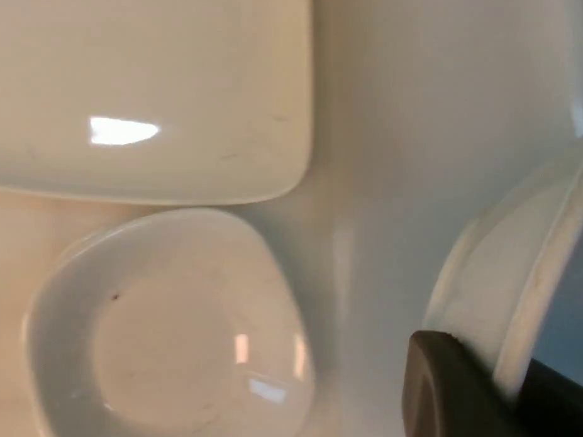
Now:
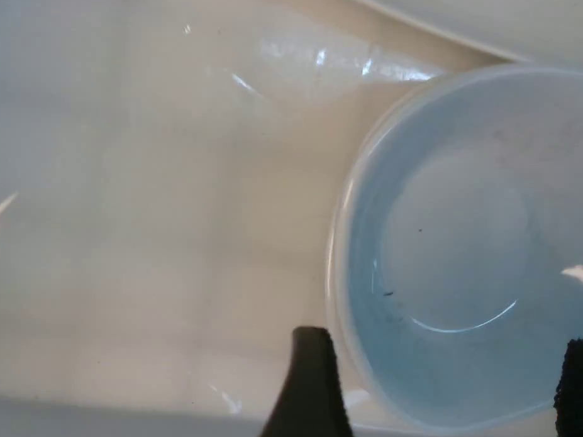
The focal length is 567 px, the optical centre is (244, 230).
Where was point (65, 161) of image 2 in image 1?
out of view
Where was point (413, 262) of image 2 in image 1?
[114, 378]
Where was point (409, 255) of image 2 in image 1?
[108, 374]
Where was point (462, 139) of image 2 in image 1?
[122, 272]
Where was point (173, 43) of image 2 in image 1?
out of view
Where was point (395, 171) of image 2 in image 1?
[74, 310]
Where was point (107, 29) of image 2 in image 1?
out of view
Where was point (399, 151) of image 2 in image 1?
[69, 295]
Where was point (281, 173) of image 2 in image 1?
out of view
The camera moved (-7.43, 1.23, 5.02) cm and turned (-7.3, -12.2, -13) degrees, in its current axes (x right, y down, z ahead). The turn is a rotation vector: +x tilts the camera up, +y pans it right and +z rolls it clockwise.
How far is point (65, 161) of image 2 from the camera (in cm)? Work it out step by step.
Same point in image 1: out of view, so can't triangulate
Estimated depth ≈ 20.2 cm
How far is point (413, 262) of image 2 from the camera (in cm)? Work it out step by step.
Same point in image 1: (114, 378)
Lens distortion: small
Without the rotation = (114, 378) rotated by (7.3, 12.2, 13) degrees = (217, 282)
Parallax in x = 217 − 413 = -196 px
Pixels from centre = 217 − 244 = -27 px
Depth = (focal length × move right − pixels from centre × move ahead) ÷ parallax = (567 × (-7.43) − (-27) × 5.02) ÷ (-196) = (-4212.81 − (-135.54)) ÷ (-196) = -4077.27 ÷ (-196) = 20.8 cm
